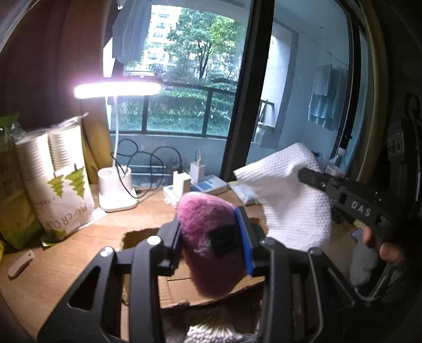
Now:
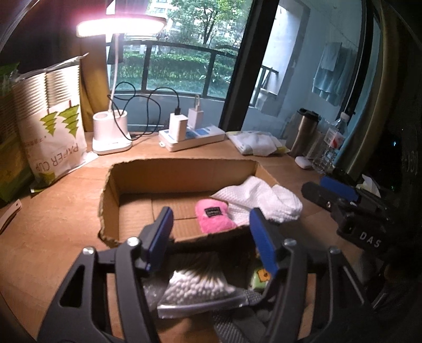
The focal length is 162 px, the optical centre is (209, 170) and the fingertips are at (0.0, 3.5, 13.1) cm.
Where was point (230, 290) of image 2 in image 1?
[239, 337]
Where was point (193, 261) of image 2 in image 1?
[205, 316]
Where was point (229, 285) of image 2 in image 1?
[237, 334]
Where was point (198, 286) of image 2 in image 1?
[211, 336]
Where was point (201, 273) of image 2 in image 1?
[213, 325]
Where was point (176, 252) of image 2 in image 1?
[191, 309]
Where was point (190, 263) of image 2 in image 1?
[203, 318]
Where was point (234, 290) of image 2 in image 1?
[242, 337]
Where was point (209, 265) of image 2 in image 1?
[219, 318]
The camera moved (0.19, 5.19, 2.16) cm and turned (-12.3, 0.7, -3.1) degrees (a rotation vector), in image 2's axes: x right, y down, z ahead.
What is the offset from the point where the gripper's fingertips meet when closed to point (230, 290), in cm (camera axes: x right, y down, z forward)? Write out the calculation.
Match in image 1: (239, 337)
Lens distortion: too large to triangulate
Depth ≈ 12.9 cm
Right of the camera ≈ 2.2 cm
Down from the camera ≈ 12.1 cm
From the fingertips = (right, down, depth) - fingertips = (2.2, 12.1, 12.9) - (0.0, 3.5, 13.1) = (2.2, 8.6, -0.2) cm
Would closing now pinch that exact spot? no
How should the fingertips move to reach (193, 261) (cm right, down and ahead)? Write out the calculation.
Match in image 1: (205, 316)
Lens distortion: too large to triangulate
Depth ≈ 16.4 cm
Right of the camera ≈ -1.8 cm
Down from the camera ≈ 10.5 cm
From the fingertips = (right, down, depth) - fingertips = (-1.8, 10.5, 16.4) - (0.0, 3.5, 13.1) = (-1.8, 7.0, 3.3) cm
Would closing now pinch that exact spot? no
